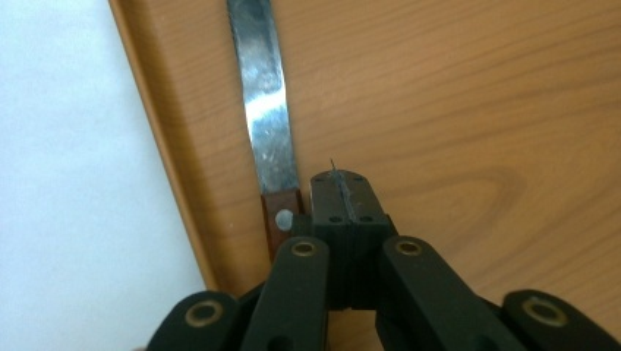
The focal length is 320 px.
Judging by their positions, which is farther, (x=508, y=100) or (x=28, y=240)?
(x=508, y=100)

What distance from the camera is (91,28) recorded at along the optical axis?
4.49 inches

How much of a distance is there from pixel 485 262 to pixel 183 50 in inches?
5.30

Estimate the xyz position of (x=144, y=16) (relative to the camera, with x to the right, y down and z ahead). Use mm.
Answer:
(-58, -55, 109)

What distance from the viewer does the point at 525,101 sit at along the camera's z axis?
12.7 centimetres

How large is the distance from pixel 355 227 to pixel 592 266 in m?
0.119

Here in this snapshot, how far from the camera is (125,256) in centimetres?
10.6

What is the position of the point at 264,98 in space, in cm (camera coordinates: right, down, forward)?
(-1.6, -2.7, 11.2)

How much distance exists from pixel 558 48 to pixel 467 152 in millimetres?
63

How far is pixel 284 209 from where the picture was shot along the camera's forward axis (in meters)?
0.103

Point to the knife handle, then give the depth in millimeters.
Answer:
[280, 220], 102 millimeters

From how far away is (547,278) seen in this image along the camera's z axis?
4.74 inches

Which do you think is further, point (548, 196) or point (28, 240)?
point (548, 196)

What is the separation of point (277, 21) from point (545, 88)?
111 mm

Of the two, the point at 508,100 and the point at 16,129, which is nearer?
the point at 16,129

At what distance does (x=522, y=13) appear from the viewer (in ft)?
0.431

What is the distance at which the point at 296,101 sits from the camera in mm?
116

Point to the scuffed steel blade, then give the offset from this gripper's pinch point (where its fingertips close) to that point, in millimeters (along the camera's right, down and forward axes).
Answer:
(261, 94), offset (-27, -36, -2)

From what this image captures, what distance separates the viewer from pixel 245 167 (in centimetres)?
11.1
